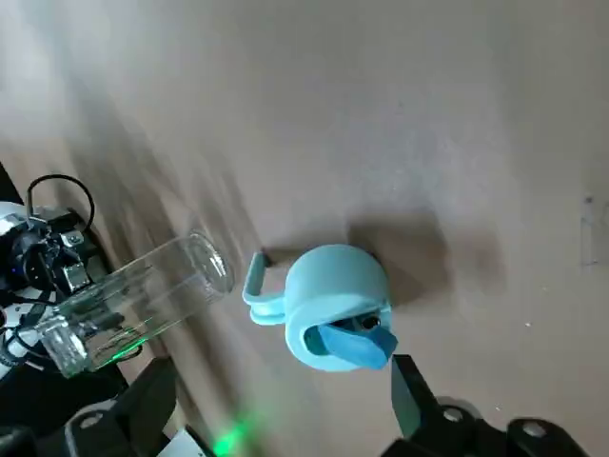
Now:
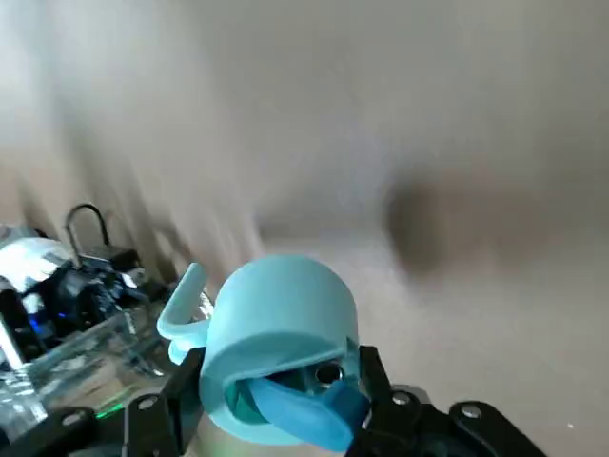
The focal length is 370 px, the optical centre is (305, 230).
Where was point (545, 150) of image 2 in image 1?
[482, 76]
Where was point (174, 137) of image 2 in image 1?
[180, 105]
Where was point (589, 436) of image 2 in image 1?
[539, 331]
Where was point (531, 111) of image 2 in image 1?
[467, 42]
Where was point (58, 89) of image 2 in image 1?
[77, 72]
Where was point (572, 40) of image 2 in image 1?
out of view
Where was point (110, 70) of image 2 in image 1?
[120, 49]
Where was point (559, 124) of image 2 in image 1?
[490, 50]
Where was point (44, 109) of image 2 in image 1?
[67, 94]
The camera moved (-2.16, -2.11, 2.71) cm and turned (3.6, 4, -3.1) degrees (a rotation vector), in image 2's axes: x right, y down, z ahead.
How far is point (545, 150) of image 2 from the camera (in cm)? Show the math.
Same point in image 1: (482, 76)
Lens distortion: small
With the camera's turn undone = (482, 76) rotated by (-3.6, -4, 3.1) degrees = (455, 115)
Parallax in x = 455 − 545 = -90 px
Pixels from centre = 455 − 305 = 150 px
Depth = (focal length × move right − pixels from centre × move ahead) / parallax = (370 × (-2.16) − 150 × 2.71) / (-90) = (-799.2 − 406.5) / (-90) = -1205.7 / (-90) = 13.4 cm
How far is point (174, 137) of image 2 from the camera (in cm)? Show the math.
Same point in image 1: (180, 105)
Lens distortion: small
With the camera's turn undone = (180, 105) rotated by (-3.6, -4, 3.1) degrees = (160, 120)
Parallax in y = 120 − 137 = -17 px
Pixels from centre = 120 − 230 = -110 px
Depth = (focal length × move down − pixels from centre × move ahead) / parallax = (370 × (-2.11) − (-110) × 2.71) / (-17) = (-780.7 − (-298.1)) / (-17) = -482.6 / (-17) = 28.4 cm
